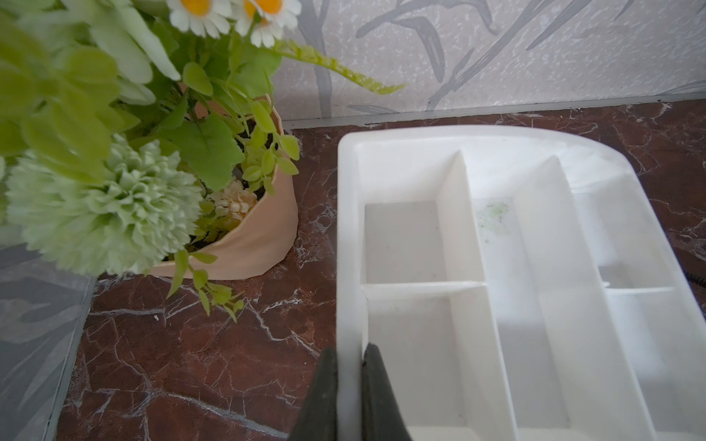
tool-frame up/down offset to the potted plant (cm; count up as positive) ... 5.9
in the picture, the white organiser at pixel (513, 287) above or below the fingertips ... above
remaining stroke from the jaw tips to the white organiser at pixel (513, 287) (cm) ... 6.6
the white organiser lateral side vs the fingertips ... right
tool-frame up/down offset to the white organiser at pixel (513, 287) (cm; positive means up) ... -2.4
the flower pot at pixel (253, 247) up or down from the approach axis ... down
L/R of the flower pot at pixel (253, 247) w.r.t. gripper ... left
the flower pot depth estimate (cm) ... 23.5
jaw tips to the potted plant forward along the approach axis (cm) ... 4.1
